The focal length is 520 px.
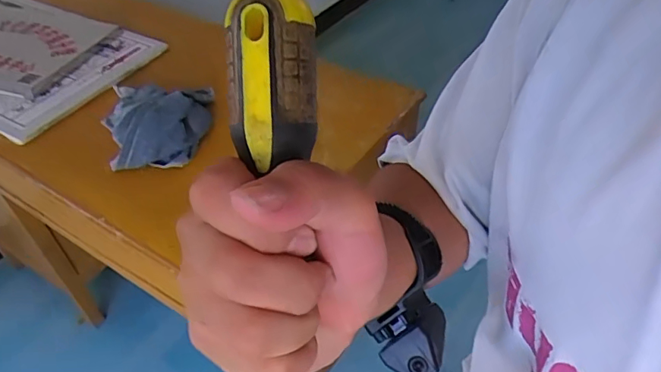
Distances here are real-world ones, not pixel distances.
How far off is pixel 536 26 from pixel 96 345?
1.644 metres

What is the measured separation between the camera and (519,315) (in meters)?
0.296

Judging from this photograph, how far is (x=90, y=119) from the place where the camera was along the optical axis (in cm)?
100.0

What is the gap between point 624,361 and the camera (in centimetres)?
23.3

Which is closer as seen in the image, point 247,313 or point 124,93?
point 247,313

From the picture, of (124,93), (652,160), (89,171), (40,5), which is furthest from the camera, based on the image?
(40,5)

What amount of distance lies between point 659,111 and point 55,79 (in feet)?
3.738

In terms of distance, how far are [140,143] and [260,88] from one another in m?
0.783

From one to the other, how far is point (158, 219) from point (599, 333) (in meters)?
0.745

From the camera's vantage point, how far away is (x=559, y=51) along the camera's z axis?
0.265 meters

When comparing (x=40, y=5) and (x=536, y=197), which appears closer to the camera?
(x=536, y=197)

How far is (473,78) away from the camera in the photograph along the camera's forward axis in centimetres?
33.1

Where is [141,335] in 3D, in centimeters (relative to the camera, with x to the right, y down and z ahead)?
(-57.3, 45.2, 157.0)

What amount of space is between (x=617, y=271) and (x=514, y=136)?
3.77 inches

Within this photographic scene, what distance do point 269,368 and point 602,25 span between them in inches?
8.59

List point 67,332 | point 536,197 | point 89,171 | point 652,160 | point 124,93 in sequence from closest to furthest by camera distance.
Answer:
point 652,160
point 536,197
point 89,171
point 124,93
point 67,332

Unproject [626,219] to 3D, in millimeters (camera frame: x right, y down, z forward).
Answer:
(127, 15, 224)

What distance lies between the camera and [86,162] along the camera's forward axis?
0.904 meters

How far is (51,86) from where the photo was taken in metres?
1.071

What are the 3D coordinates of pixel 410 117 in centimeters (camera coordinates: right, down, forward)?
(15.9, -13.6, 103.2)

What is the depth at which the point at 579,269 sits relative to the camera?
24.3 centimetres

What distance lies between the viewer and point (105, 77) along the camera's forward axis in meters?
1.145

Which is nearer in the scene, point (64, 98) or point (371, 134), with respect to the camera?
point (371, 134)
